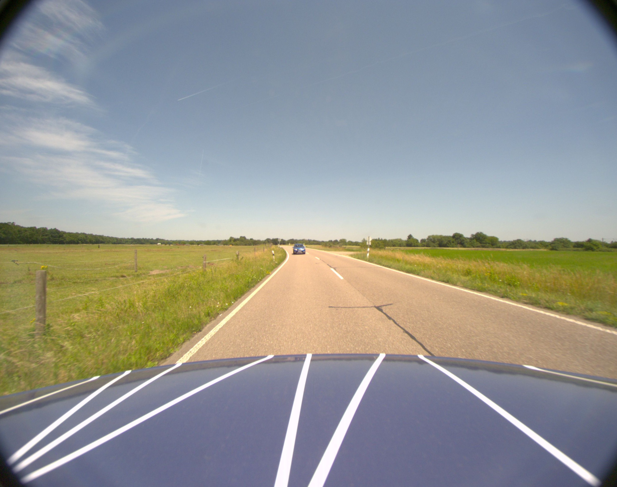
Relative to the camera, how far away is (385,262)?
15.4 m

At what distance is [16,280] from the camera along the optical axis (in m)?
11.7

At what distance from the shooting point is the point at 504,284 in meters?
7.60

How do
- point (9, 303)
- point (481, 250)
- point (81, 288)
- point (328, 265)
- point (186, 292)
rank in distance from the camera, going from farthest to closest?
point (481, 250)
point (328, 265)
point (81, 288)
point (9, 303)
point (186, 292)

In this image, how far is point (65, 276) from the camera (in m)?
12.2

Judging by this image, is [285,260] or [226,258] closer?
[285,260]

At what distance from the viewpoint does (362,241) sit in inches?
3034

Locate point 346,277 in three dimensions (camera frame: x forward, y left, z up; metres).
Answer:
(10.48, -1.80, -1.50)

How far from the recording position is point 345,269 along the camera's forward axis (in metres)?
13.2

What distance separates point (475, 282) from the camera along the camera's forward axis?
25.9ft

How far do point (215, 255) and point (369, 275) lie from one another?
2742 centimetres

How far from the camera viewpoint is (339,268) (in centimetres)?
1420

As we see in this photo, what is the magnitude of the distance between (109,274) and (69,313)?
9.35 m

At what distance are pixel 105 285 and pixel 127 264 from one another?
11.3m

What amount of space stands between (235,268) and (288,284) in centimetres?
626

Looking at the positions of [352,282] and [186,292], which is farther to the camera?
[352,282]

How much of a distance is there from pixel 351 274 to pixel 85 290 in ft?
40.7

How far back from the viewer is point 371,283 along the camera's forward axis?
8.77 m

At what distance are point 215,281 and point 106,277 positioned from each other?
9.06 metres

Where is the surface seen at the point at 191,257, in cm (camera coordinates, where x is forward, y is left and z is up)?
(2927, 1600, -151)

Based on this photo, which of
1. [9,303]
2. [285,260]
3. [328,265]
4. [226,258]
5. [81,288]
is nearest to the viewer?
[9,303]

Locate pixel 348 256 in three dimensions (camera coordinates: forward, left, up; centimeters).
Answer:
(2576, -462, -129)

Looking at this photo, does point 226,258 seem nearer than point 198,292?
No
